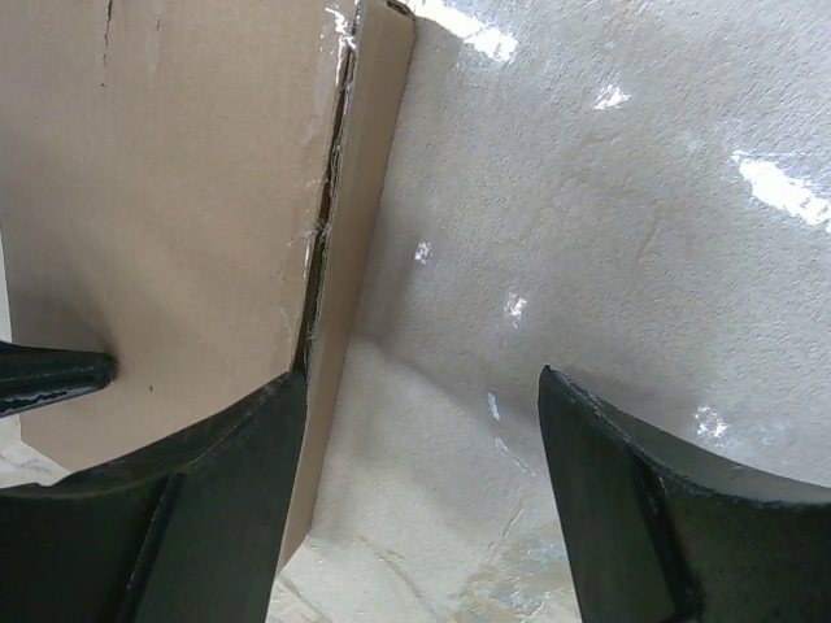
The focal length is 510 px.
The box at (195, 148) sits 138 millimetres from the camera.
With respect to the fingers, the box at (195, 148) is located on the left.
